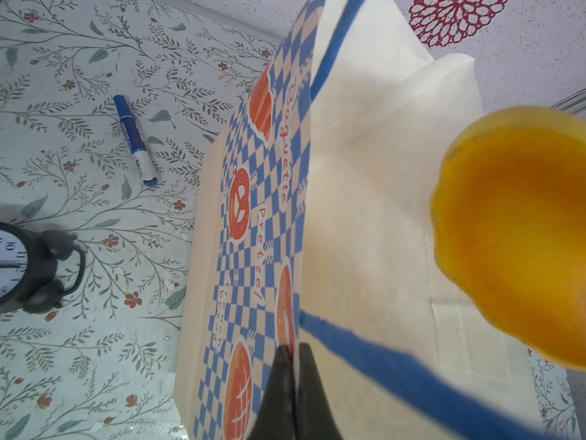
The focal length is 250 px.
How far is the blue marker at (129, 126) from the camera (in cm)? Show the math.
Real span ≈ 13.5 cm
Opposite edges: (116, 95), (153, 185)
Span in pixels = √((153 - 116)² + (185 - 95)²) = 97 px
Distance from the camera = focal length × real span / span in pixels = 250 × 13.5 / 97 = 34.8 cm
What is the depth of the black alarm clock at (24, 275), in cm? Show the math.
Real span ≈ 8.2 cm
Opposite edges: (24, 229), (24, 311)
Span in pixels = 311 - 229 = 82 px
Distance from the camera = focal length × real span / span in pixels = 250 × 8.2 / 82 = 25.0 cm
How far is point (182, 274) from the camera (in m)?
0.331
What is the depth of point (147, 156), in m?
0.337
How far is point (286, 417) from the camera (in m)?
0.061
